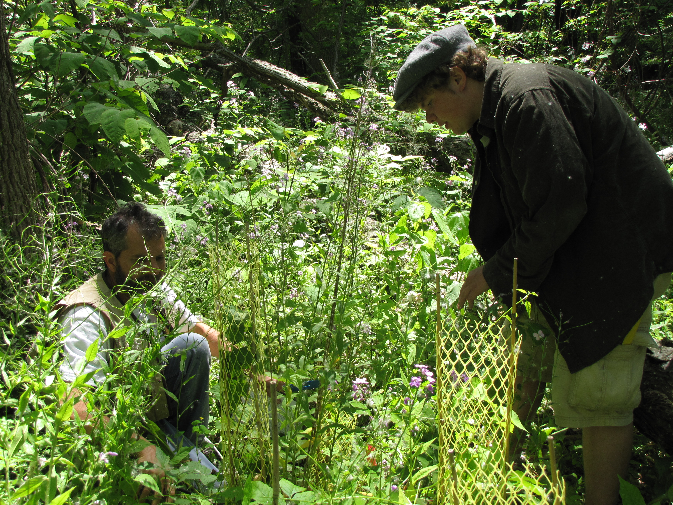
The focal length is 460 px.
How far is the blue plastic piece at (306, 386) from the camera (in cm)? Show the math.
Endpoints: (290, 388), (320, 383)
Actual size ≈ 10.1 cm
Apparent size = √((320 - 290)² + (388 - 383)²) = 30 px
Depth = focal length × actual size / apparent size = 460 × 10.1 / 30 = 154.9 cm
